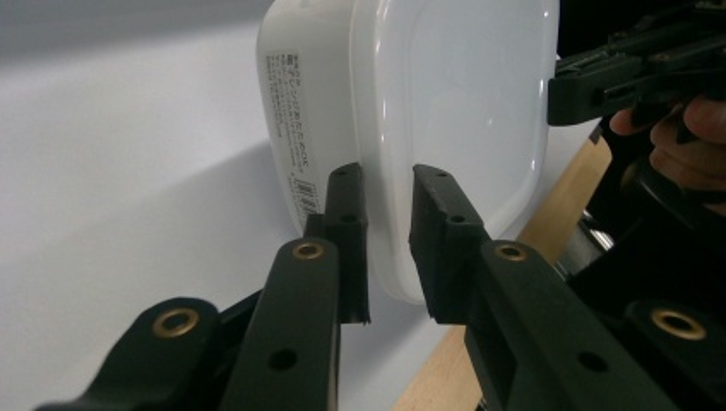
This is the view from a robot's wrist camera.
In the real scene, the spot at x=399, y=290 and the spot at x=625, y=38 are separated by 18.1 cm, point to point.
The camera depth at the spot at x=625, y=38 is 19.0 cm.
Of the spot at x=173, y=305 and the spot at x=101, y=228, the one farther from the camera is the spot at x=101, y=228.
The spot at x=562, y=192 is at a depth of 32.8 cm.
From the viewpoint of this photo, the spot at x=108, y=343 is 11.8 cm away.
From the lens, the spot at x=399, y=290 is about 12.3 cm away.
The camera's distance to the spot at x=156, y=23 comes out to 18.0 cm.
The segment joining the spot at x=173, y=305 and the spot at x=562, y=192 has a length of 33.9 cm.
